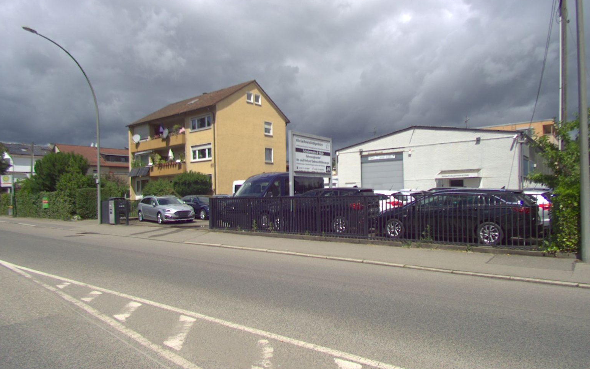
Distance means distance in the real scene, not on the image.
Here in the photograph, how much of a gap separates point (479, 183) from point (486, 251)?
21215mm

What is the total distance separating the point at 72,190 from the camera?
2471 cm

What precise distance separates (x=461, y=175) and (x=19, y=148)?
277ft

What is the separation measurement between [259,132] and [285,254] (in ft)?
94.4

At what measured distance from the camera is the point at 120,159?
67072 millimetres

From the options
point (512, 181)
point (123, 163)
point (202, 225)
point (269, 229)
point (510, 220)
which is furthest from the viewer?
point (123, 163)

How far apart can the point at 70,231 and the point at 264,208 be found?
11473 mm

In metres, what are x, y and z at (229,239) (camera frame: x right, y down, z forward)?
(-2.32, 1.88, 13.46)

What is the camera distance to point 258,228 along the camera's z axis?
46.2ft

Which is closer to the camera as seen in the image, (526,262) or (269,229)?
(526,262)

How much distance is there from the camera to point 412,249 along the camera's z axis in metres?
10.1

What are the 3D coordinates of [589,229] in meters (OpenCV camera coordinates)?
(6.04, 0.89, 7.92)

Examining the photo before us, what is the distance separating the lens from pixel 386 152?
108 feet

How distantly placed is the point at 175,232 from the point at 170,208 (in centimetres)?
396

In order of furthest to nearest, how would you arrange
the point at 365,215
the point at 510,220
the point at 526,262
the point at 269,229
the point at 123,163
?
1. the point at 123,163
2. the point at 269,229
3. the point at 365,215
4. the point at 510,220
5. the point at 526,262

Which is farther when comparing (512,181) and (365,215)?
(512,181)

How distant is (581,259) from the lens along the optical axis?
803 centimetres

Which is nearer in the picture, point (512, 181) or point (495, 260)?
point (495, 260)

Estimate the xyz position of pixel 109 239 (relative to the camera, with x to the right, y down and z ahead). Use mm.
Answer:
(-7210, 2088, 14710)

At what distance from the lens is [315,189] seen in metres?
14.2

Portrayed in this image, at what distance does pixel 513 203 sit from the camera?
9.74 metres

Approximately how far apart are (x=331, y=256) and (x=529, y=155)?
87.1 ft

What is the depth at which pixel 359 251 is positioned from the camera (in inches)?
398
